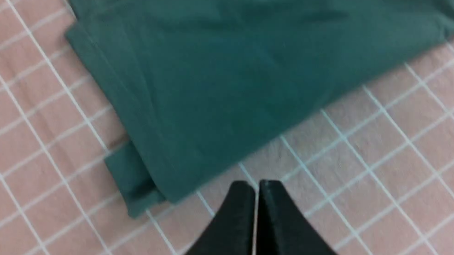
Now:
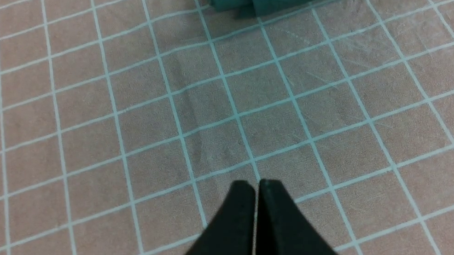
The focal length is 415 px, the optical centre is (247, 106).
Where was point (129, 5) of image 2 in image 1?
[58, 199]
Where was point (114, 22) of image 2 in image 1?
[49, 223]
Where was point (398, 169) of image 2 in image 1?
out of view
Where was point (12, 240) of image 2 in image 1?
out of view
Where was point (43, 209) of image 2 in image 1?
out of view
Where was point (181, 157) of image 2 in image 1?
out of view
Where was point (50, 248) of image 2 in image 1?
out of view
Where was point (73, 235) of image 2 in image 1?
out of view
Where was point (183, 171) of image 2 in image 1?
out of view
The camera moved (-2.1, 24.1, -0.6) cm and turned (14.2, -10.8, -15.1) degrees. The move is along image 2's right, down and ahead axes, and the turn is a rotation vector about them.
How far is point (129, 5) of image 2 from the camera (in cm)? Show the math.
In image 1: (58, 199)
Lens distortion: small
Without the rotation = (58, 199) rotated by (-14.2, 10.8, 15.1) degrees = (105, 259)
Shift in y = 259 - 5 = 254 px
Pixels from centre = 259 - 106 = 153 px
Depth = (focal length * move down - pixels from centre * move ahead) / shift = (415 * 24.1 - 153 * (-0.6)) / 254 = (10001.5 - (-91.8)) / 254 = 10093.3 / 254 = 39.7 cm
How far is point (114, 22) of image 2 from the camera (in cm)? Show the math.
In image 1: (49, 223)
Lens distortion: small
Without the rotation = (49, 223) rotated by (-14.2, 10.8, 15.1) degrees = (88, 281)
Shift in y = 281 - 22 = 259 px
Pixels from centre = 281 - 106 = 175 px
Depth = (focal length * move down - pixels from centre * move ahead) / shift = (415 * 24.1 - 175 * (-0.6)) / 259 = (10001.5 - (-105)) / 259 = 10106.5 / 259 = 39.0 cm
